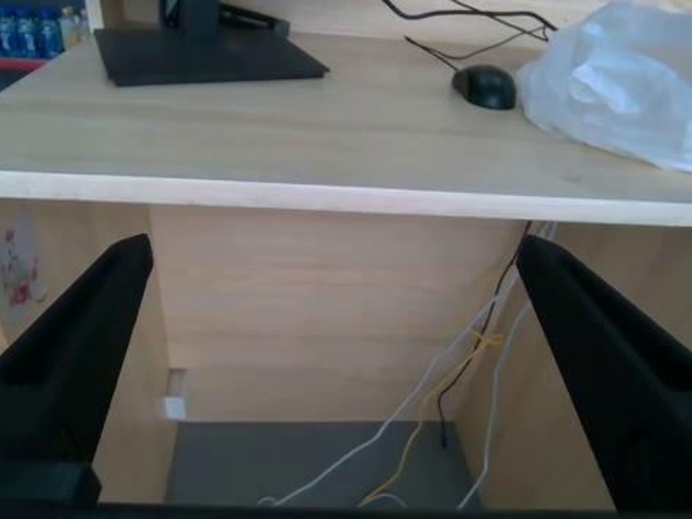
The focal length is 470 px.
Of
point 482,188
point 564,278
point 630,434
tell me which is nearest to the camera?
point 630,434

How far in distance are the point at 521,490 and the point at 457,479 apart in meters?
0.180

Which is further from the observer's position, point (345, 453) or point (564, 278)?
point (345, 453)

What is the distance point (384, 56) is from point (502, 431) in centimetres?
80.3

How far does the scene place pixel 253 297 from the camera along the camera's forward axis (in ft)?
3.008

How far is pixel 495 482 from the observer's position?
41.53 inches

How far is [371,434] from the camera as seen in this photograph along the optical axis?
115.3 cm

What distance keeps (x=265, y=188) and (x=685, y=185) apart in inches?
12.60

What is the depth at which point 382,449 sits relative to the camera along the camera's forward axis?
3.736 feet

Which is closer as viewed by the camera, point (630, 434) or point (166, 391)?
point (630, 434)

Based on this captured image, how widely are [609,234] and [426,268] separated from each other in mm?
302

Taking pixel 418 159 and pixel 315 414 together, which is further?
pixel 315 414

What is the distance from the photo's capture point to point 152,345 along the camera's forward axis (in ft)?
2.732

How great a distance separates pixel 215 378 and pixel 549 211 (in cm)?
90.2

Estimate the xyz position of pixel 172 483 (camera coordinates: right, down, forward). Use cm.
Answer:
(-38.7, 50.0, 101.6)

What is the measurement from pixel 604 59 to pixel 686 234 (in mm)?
398

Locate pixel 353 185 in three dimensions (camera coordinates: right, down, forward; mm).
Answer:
(4, -46, 302)

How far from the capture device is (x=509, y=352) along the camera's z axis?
100.2 centimetres

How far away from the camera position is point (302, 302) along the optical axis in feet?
3.087

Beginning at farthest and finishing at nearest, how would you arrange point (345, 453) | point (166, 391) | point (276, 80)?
point (345, 453) > point (166, 391) > point (276, 80)

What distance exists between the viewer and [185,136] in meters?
0.326

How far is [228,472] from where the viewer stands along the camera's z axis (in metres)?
1.050

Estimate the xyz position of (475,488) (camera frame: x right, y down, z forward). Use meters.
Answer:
(0.292, 0.522, 1.102)
